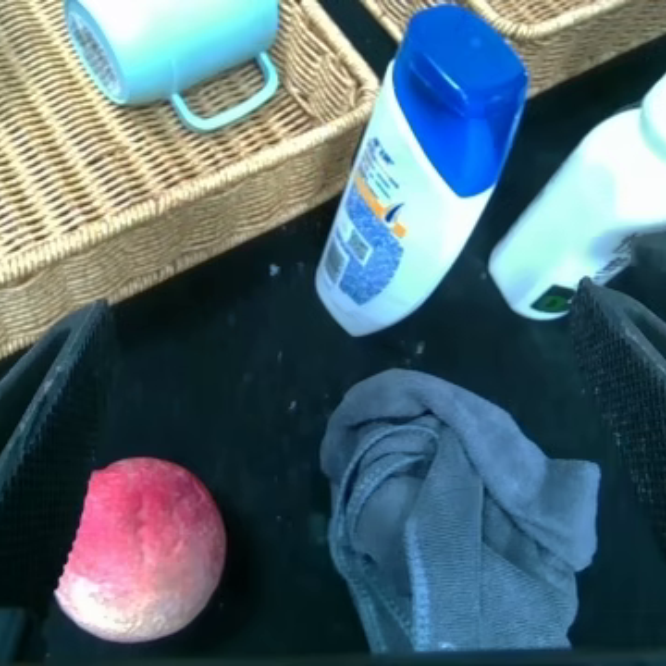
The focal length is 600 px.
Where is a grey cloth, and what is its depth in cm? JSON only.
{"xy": [463, 533], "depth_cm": 22.2}
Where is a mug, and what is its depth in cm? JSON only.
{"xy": [154, 45], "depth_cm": 30.5}
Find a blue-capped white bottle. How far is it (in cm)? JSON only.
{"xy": [439, 137], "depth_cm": 19.7}
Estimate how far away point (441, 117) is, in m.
0.193
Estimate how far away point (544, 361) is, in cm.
33.4
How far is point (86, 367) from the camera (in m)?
0.104
